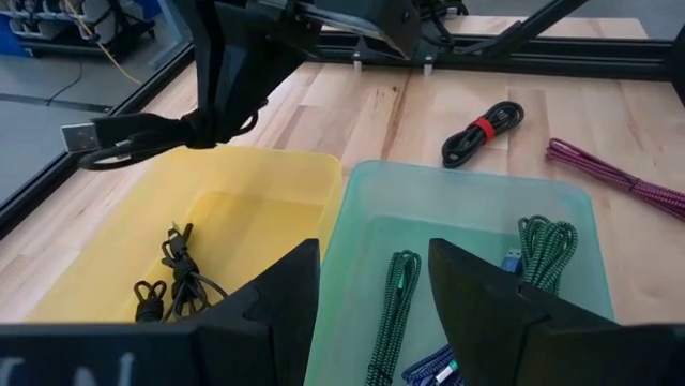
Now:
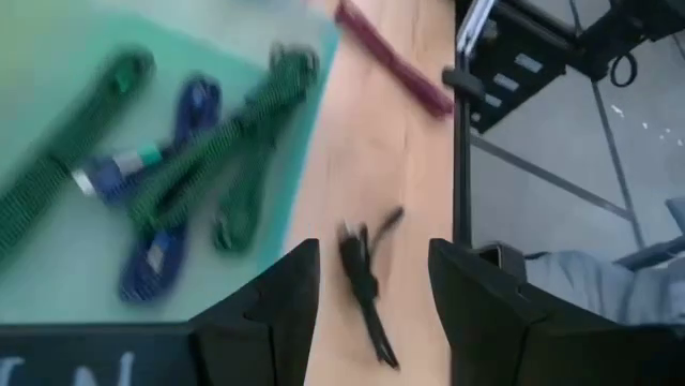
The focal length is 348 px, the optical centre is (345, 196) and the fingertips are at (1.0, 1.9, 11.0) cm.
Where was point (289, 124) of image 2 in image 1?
[562, 275]
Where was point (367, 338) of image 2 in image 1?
out of view
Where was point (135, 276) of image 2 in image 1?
out of view
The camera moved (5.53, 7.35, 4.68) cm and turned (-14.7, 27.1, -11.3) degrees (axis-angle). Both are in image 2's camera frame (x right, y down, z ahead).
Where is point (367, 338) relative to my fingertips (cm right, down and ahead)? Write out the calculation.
In image 1: out of view, so can't triangulate
Depth ~ 23.8 cm
Right of the camera = (x - centre x) * depth / focal length = (367 - 345) * 23.8 / 348 = 1.5 cm
Down from the camera = (y - centre y) * depth / focal length = (338 - 196) * 23.8 / 348 = 9.7 cm
From the fingertips = (right, down, depth) - fingertips = (1.5, 9.7, 23.8) - (1.0, 1.9, 11.0) = (0.5, 7.8, 12.8) cm
Between the fingers? no
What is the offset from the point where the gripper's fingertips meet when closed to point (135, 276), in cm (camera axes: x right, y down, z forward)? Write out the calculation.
In image 1: out of view, so can't triangulate
Depth ~ 19.1 cm
Right of the camera ~ -11.7 cm
Down from the camera ~ 4.4 cm
From the fingertips = (right, down, depth) - fingertips = (-11.7, 4.4, 19.1) - (1.0, 1.9, 11.0) = (-12.7, 2.5, 8.1) cm
Between the fingers? no
